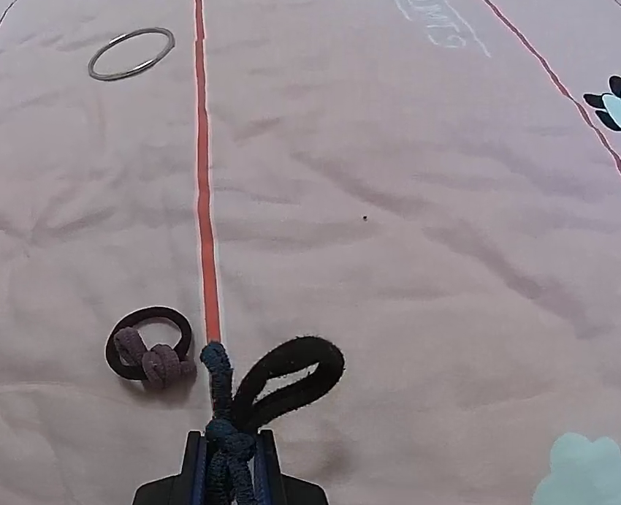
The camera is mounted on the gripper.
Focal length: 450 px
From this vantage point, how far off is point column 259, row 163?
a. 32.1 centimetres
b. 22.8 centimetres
b.
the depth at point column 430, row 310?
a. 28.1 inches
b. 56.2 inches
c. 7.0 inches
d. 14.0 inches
c.
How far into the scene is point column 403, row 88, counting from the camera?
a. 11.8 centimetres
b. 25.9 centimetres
b.
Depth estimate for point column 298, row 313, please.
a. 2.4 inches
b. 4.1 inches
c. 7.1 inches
c.
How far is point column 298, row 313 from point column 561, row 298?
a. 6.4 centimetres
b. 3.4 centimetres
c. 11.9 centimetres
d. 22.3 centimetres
c.
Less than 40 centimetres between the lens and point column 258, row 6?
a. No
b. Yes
b.
